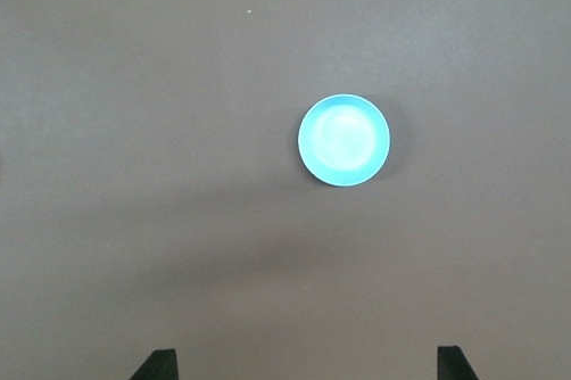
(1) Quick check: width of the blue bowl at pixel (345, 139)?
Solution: 12.5 cm.
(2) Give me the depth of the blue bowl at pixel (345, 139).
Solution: 60.9 cm.
